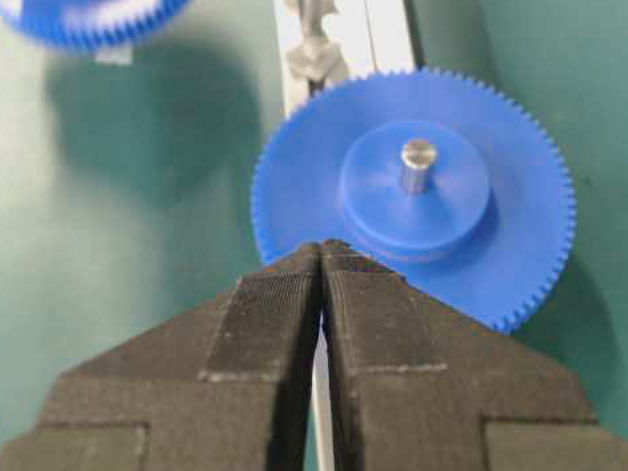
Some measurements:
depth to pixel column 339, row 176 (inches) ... 12.8
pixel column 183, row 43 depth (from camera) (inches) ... 16.6
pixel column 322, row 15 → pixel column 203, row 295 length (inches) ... 5.3
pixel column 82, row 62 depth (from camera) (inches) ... 16.5
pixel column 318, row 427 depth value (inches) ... 12.8
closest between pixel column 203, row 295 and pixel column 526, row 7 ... pixel column 203, row 295
